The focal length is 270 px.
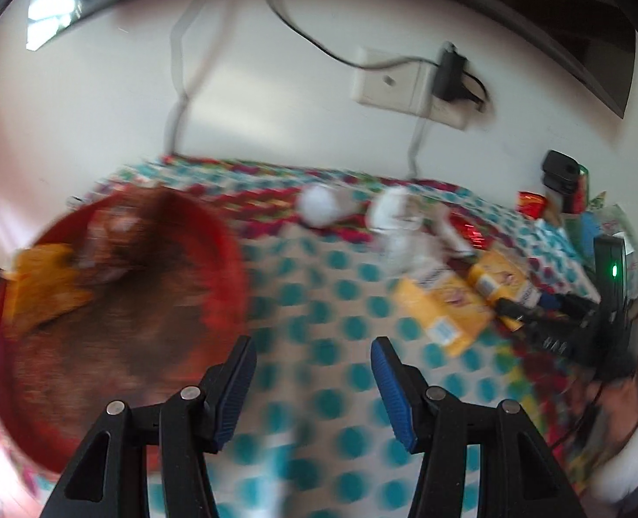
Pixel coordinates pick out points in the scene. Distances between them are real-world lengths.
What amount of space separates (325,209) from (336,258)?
5.2 centimetres

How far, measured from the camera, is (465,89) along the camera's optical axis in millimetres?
274

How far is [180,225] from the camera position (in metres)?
0.279

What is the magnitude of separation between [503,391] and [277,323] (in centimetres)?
22.0

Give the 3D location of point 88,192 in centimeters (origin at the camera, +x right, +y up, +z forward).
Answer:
(-51.7, 15.9, 42.0)

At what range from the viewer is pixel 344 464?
0.142 metres

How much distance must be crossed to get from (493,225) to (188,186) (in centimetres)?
47.5

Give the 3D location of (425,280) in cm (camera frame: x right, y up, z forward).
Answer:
(9.7, -1.9, 22.8)

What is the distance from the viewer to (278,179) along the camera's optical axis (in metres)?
0.373

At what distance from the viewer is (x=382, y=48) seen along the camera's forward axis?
0.267 m

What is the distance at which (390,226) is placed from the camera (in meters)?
0.250

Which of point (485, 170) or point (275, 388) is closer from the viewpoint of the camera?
point (275, 388)

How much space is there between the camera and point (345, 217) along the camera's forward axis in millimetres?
297

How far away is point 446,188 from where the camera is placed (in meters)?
0.417

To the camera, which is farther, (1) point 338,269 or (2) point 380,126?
(2) point 380,126

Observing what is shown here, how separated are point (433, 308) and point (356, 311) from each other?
6.9cm

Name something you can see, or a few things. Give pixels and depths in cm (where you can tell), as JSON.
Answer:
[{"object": "red tray", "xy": [226, 247], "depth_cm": 23.0}, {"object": "yellow snack bag", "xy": [42, 291]}]

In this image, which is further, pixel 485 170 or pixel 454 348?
pixel 485 170
